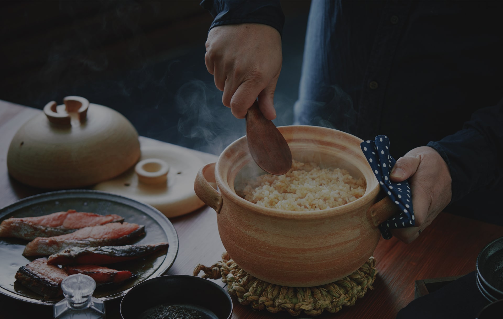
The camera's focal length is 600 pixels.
the wooden rice paddle at column 266, row 143 → the polka dot cloth at column 389, row 186 length (millimetres) = 164
the ceramic pot lid at column 72, row 145 depth (millimetres) = 998
the grilled salmon fillet at column 86, row 238 maximum length (millimetres) = 167
